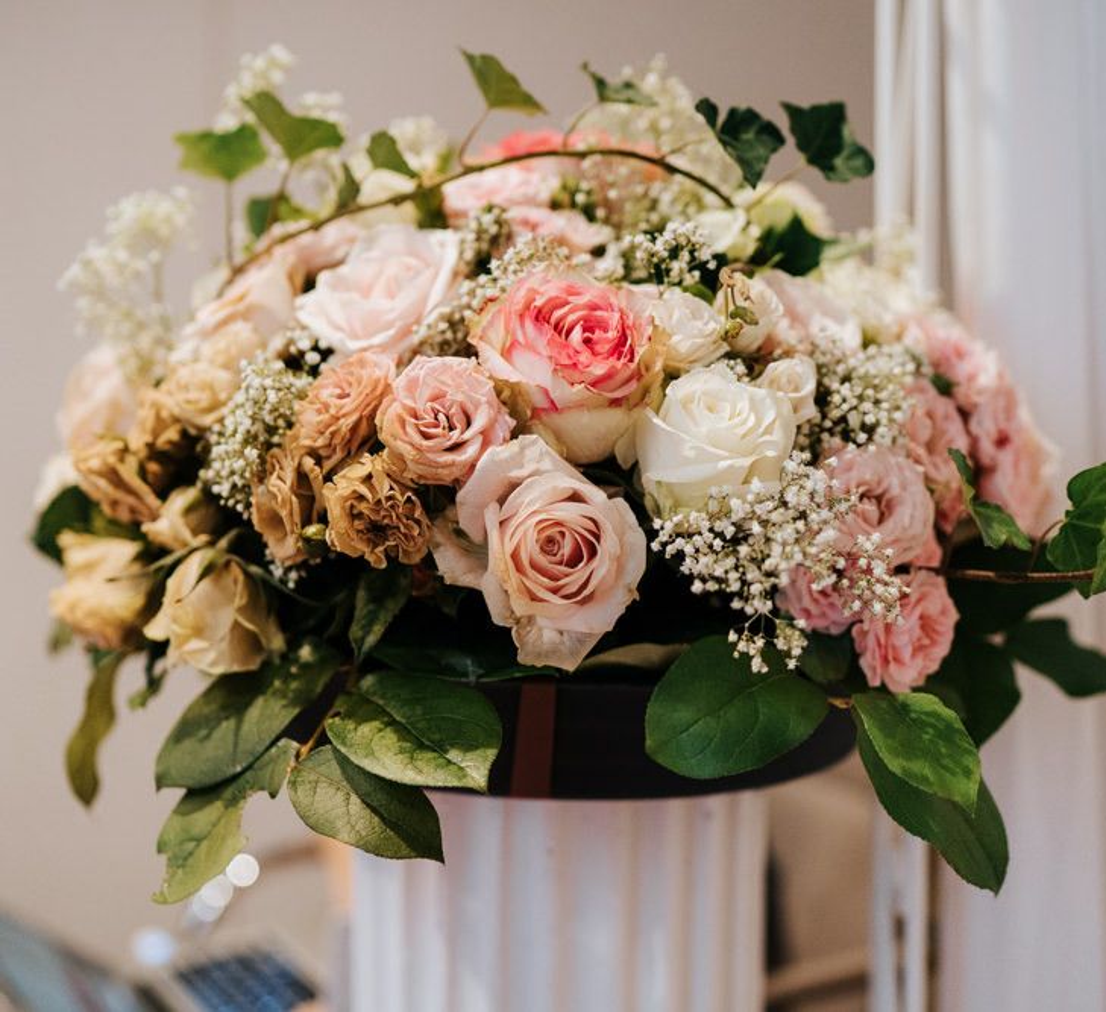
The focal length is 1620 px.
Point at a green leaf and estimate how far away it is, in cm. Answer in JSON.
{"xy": [241, 718], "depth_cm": 62.4}
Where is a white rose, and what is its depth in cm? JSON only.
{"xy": [381, 290], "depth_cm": 63.5}
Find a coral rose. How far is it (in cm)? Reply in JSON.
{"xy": [442, 421], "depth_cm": 57.0}
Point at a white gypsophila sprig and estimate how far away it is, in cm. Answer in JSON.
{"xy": [131, 279], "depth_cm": 73.2}
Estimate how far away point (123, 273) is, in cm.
72.7
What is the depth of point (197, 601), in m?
0.617
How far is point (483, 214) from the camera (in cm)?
66.2
